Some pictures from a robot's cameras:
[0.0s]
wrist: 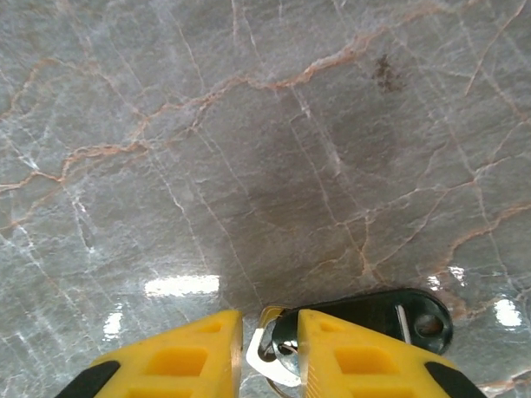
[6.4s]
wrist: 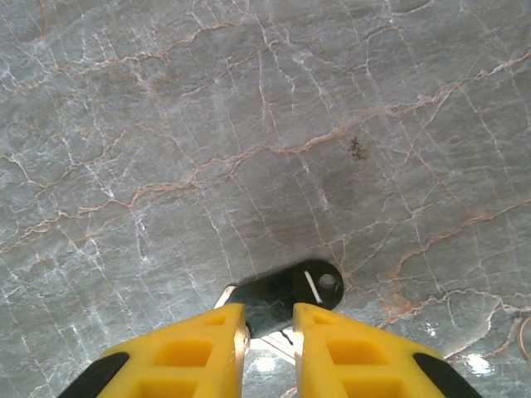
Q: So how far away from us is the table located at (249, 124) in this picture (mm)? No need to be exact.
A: 127 mm
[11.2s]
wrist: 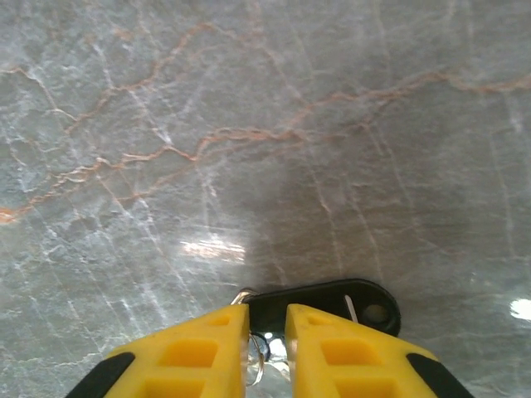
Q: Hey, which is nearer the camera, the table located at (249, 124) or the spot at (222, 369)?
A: the spot at (222, 369)
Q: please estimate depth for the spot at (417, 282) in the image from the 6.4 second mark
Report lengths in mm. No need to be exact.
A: 122 mm
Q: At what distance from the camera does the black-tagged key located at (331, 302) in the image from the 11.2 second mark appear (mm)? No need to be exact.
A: 89 mm
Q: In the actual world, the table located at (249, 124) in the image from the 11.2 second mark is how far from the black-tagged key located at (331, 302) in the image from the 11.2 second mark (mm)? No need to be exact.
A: 53 mm
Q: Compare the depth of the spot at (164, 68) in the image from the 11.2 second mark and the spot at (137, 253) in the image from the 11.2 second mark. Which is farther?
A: the spot at (137, 253) in the image from the 11.2 second mark
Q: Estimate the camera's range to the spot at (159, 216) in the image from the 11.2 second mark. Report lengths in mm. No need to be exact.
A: 100 mm
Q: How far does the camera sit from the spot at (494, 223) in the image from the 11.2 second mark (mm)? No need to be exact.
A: 72 mm
